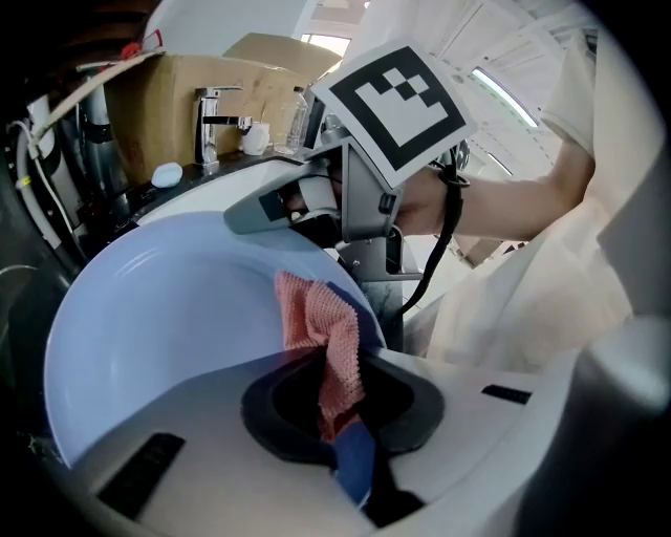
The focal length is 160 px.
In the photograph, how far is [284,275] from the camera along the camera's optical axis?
12.1cm

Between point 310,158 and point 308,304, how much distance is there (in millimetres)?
91

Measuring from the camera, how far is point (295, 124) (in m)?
0.420

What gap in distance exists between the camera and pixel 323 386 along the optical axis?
87mm

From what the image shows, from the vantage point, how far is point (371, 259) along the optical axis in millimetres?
125

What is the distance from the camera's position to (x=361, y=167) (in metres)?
0.066

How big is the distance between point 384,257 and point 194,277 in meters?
0.178

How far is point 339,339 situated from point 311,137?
70.07 inches

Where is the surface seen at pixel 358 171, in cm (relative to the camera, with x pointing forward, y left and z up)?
(6.8, -1.0, 4.6)

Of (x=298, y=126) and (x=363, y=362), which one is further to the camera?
(x=298, y=126)

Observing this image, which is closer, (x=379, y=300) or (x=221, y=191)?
(x=379, y=300)

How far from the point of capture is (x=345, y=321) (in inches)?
3.86

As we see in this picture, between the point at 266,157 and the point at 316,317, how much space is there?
49.7 centimetres

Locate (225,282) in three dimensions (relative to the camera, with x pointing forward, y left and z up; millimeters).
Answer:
(134, 106, -13)

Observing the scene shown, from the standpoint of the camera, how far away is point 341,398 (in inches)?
3.07

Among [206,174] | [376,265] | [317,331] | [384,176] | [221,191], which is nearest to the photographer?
[384,176]

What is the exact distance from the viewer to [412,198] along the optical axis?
0.105 m

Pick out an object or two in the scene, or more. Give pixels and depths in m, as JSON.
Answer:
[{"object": "pink-red waffle cloth", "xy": [321, 337], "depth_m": 0.100}]
